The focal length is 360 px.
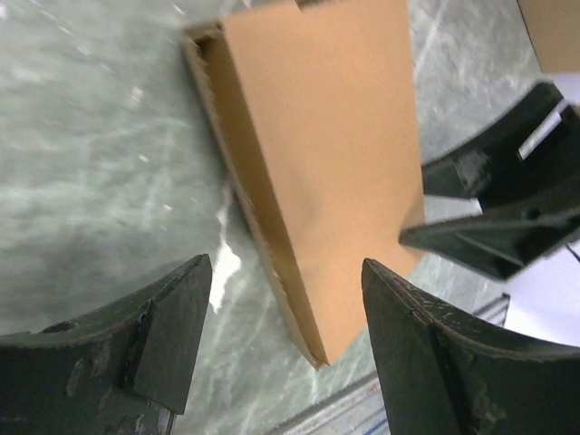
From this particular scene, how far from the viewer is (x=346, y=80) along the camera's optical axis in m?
0.18

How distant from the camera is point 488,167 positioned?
0.865 ft

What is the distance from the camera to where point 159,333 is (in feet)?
0.33

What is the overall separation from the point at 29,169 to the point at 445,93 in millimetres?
322

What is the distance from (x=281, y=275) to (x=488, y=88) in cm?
33.9

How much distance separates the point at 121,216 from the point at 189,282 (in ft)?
0.15

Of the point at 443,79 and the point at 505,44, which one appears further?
the point at 505,44

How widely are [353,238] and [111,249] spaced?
13.0cm

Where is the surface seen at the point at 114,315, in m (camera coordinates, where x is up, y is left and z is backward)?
(-0.023, 0.043, -0.086)

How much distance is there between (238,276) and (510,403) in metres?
0.16

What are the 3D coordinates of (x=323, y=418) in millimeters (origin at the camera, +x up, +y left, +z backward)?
(-167, -29, -296)

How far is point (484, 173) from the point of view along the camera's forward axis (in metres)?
0.27

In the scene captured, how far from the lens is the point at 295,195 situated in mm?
173

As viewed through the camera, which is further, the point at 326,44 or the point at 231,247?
the point at 231,247

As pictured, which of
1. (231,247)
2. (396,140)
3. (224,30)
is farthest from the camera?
(396,140)

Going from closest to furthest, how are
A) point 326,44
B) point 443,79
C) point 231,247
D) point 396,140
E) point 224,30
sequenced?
1. point 224,30
2. point 326,44
3. point 231,247
4. point 396,140
5. point 443,79

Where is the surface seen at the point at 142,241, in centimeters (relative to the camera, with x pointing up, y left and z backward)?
(-1.0, 6.6, -15.9)

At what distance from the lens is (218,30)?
0.435ft

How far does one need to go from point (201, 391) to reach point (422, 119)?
267 millimetres

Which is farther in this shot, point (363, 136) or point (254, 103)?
point (363, 136)

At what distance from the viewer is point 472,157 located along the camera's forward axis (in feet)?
0.84

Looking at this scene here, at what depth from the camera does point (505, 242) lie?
0.765 feet

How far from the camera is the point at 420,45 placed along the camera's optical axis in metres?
0.28
